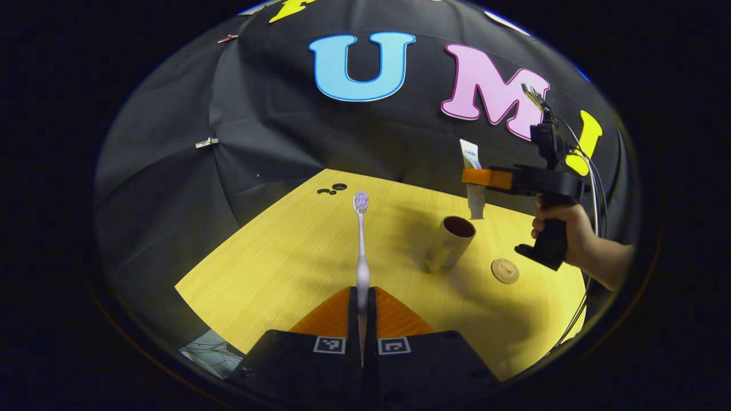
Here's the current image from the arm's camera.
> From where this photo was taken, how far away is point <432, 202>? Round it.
59 centimeters.
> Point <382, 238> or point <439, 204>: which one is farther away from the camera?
Point <439, 204>.
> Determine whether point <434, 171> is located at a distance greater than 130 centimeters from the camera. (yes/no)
No.
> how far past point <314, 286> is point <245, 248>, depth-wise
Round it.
5 centimeters.
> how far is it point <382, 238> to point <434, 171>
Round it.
34 centimeters.
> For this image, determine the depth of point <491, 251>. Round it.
40 centimeters.
